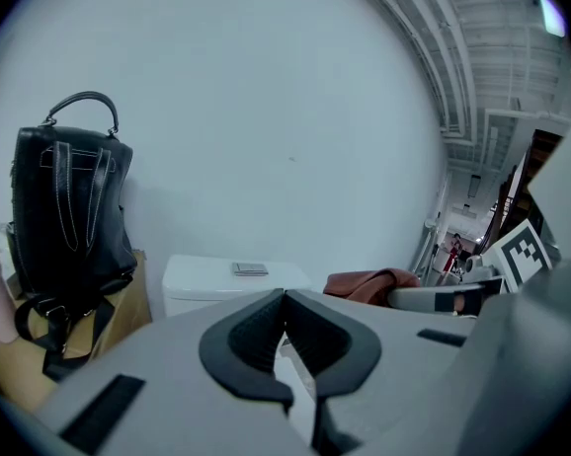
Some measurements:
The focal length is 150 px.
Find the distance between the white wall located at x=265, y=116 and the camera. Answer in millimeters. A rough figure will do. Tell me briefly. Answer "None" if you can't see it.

Depth: 377 millimetres.

